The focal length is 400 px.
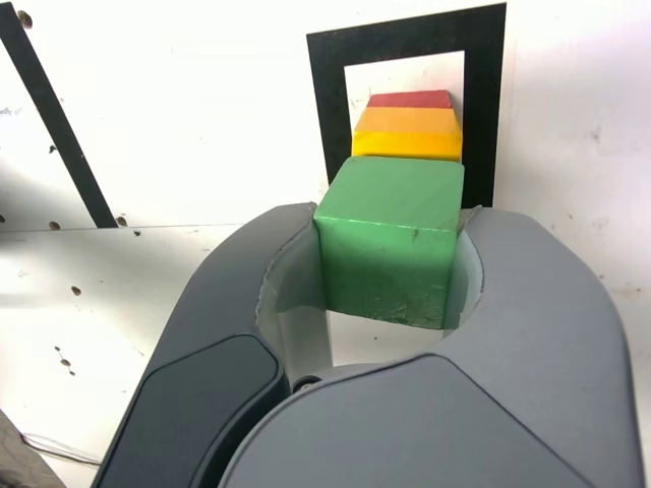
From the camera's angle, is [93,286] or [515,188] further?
[93,286]

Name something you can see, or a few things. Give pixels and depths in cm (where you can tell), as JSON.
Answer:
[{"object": "green cube", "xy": [392, 245]}, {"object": "yellow cube", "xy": [407, 133], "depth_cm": 14.4}, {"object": "red cube", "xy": [409, 99], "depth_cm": 19.7}]

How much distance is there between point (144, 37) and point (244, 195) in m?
0.107

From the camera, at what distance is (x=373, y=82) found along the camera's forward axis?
21.3cm

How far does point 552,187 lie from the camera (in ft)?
0.734

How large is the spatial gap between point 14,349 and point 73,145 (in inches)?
11.18

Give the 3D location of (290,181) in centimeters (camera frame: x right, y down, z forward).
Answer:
(-2.0, -4.0, 25.4)

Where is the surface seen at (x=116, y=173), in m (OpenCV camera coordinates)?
(-0.145, -0.050, 0.277)

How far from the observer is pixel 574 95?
198mm

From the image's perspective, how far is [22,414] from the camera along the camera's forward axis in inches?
19.52

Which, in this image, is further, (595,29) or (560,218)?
(560,218)

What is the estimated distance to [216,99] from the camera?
0.235m

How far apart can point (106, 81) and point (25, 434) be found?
0.522 meters

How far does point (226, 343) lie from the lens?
7.5cm

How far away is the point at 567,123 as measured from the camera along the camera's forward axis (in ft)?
0.673

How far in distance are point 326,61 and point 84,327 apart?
33.4cm

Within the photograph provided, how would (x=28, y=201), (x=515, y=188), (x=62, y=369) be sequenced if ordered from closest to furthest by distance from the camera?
(x=515, y=188)
(x=28, y=201)
(x=62, y=369)

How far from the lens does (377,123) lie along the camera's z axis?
15.6 cm
